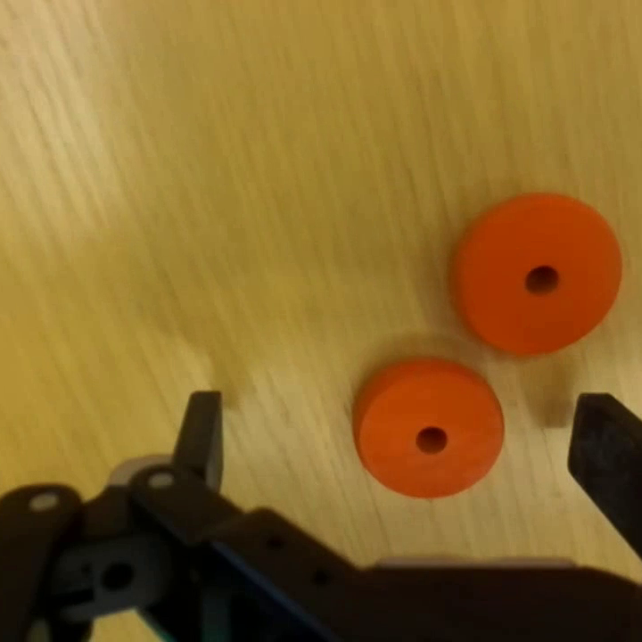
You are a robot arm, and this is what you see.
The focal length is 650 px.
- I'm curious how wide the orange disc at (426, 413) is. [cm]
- Approx. 3.6 cm
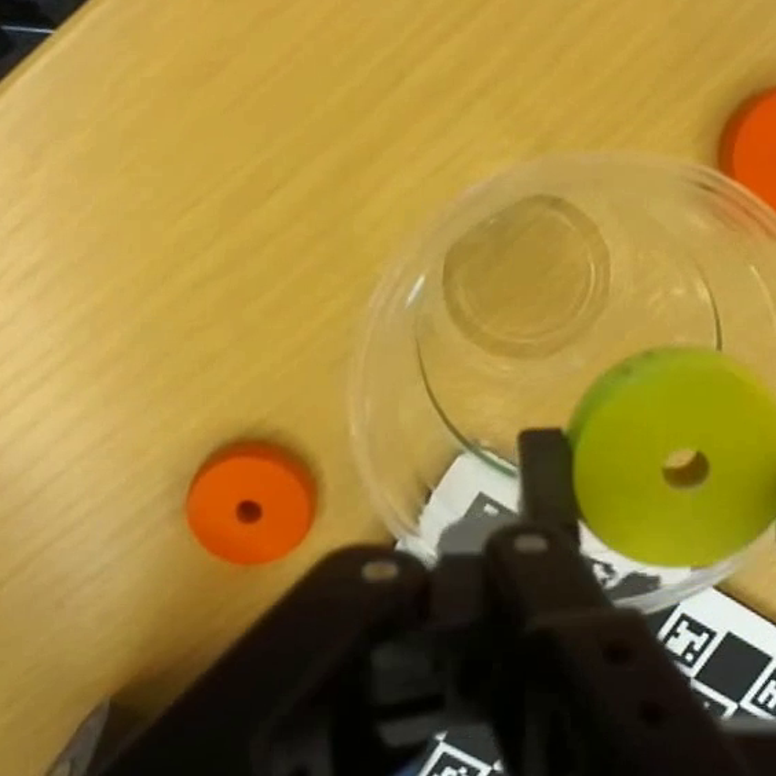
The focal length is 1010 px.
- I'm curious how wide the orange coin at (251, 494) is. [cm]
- Approx. 3.7 cm
